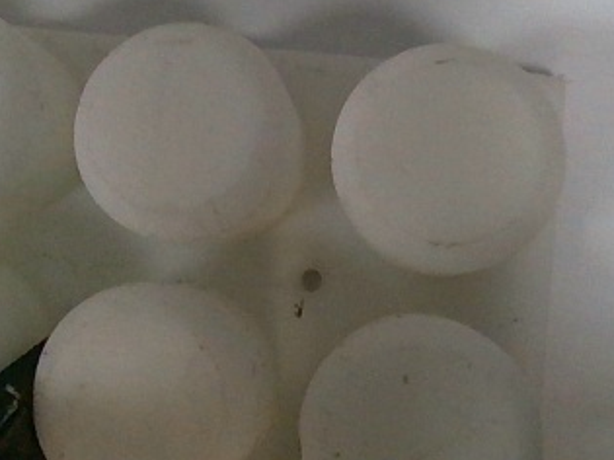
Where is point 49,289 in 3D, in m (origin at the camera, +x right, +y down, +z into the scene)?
(-0.036, 0.008, 0.110)

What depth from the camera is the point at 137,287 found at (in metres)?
0.09

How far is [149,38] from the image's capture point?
9.0 cm

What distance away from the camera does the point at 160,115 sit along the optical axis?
0.292 feet

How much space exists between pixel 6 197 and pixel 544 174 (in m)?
0.07

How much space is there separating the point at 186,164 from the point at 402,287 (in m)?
0.04

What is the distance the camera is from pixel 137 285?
0.299ft

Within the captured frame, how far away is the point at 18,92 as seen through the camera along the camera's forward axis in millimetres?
96

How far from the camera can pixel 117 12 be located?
124mm

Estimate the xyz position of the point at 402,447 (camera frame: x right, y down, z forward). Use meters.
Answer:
(0.010, 0.023, 0.085)

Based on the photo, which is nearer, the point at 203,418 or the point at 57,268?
the point at 203,418

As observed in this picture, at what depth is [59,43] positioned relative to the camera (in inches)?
4.40

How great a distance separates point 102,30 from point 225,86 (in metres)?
0.04

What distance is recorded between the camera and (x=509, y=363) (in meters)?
0.09

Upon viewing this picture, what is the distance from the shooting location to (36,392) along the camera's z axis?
88mm

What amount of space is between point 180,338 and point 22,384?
0.061 ft

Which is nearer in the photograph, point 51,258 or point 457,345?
point 457,345

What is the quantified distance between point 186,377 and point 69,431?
14 millimetres

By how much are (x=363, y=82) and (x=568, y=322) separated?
48 millimetres

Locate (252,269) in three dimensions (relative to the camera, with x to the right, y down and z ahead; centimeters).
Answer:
(-0.8, 0.5, 10.8)
